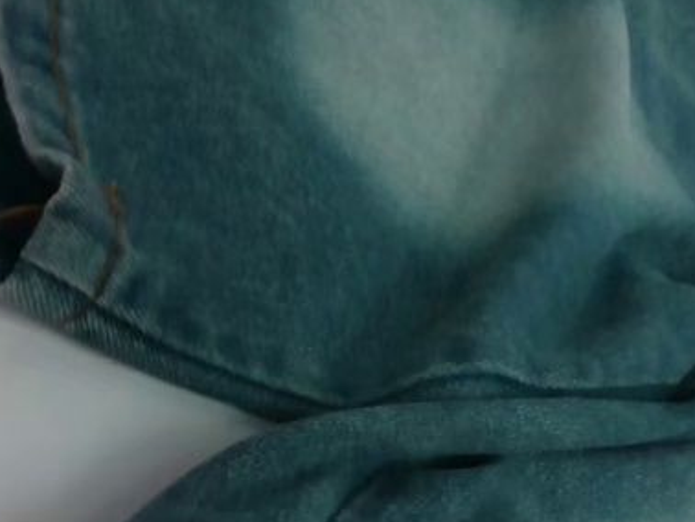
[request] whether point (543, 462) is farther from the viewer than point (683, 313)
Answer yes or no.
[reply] No.
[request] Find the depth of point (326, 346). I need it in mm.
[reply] Approx. 250 mm.
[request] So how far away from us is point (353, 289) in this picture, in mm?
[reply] Approx. 264 mm.
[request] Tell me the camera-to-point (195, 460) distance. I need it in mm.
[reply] Approx. 217 mm.
